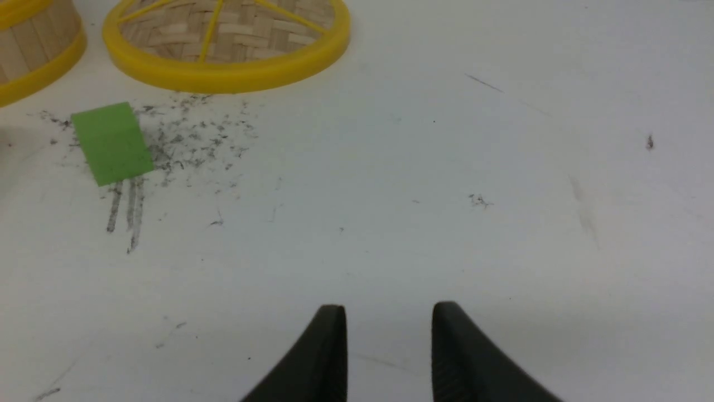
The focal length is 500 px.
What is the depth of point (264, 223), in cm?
30.8
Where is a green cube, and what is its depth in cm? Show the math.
Pixel: (110, 135)
Edge pixels: (99, 107), (126, 178)
Apparent size = sqrt((126 - 99)^2 + (178 - 107)^2) = 76 px
True size: about 4.7 cm
Distance = focal length * true size / apparent size = 500 * 4.7 / 76 = 30.9 cm
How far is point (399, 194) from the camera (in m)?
0.333
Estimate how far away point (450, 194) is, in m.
0.335
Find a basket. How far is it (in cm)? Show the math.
Pixel: (209, 46)
Edge pixels: (107, 46), (346, 46)
Apparent size = 346 - 107 = 239 px
True size: about 20.5 cm
Distance = focal length * true size / apparent size = 500 * 20.5 / 239 = 42.9 cm
